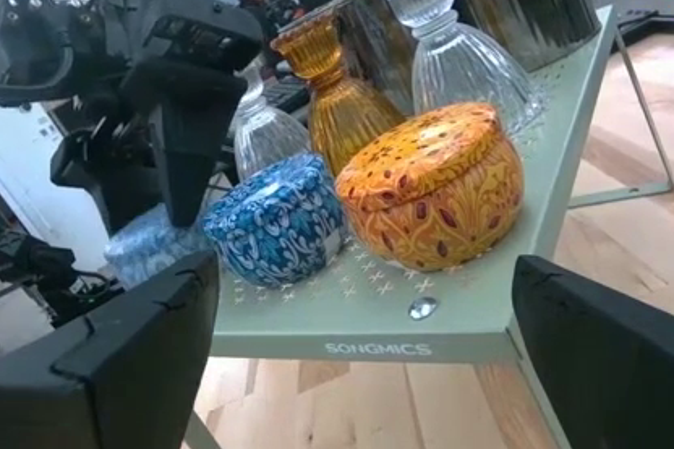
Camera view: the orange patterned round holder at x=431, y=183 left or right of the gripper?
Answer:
Right.
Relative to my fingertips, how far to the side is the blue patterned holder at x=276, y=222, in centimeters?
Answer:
2.8 centimeters to the left.
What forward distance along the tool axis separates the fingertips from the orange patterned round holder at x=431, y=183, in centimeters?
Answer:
Approximately 7.5 centimeters.
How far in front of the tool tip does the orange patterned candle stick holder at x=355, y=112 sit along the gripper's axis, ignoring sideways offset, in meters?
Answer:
Approximately 0.195 meters.
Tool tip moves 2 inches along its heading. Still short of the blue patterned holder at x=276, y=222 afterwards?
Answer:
Yes.
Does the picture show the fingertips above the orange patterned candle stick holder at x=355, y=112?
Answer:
No.
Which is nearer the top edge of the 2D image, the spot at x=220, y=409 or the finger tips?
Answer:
The finger tips.
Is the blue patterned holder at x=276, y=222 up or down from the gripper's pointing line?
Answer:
Down.
